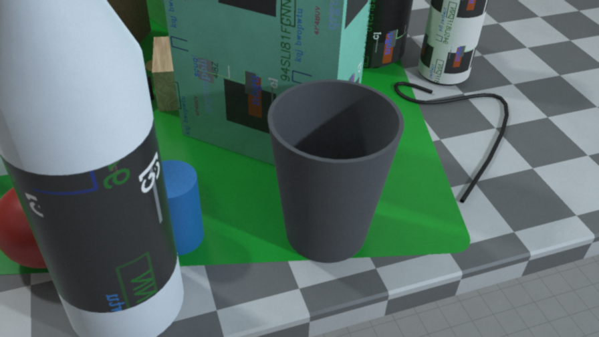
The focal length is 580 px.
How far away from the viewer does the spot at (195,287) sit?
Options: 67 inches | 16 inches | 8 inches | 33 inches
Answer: 16 inches
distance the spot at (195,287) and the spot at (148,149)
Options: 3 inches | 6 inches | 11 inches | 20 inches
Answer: 6 inches
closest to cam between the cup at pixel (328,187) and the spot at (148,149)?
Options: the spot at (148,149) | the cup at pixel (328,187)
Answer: the spot at (148,149)
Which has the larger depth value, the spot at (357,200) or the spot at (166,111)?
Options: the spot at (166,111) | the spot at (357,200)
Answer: the spot at (166,111)
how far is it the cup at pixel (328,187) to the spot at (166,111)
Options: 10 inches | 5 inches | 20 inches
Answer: 10 inches
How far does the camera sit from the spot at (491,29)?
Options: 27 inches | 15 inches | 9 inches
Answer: 27 inches
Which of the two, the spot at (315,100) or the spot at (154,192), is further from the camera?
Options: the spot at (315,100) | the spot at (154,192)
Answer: the spot at (315,100)
